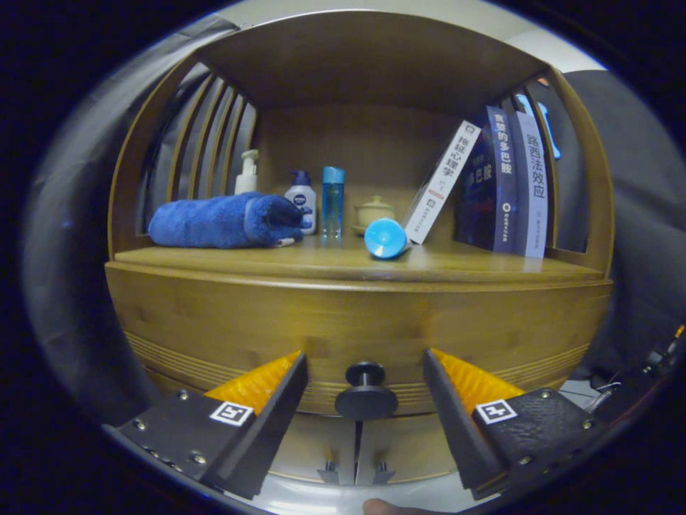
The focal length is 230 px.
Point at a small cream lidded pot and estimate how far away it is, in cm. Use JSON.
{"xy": [374, 211], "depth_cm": 37.2}
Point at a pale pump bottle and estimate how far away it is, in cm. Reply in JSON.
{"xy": [248, 174], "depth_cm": 34.9}
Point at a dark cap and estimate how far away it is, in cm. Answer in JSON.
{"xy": [300, 179], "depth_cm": 38.7}
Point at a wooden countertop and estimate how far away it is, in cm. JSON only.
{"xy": [478, 268], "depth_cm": 16.2}
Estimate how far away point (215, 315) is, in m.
0.134
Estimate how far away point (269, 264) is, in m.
0.144
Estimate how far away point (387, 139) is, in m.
0.440
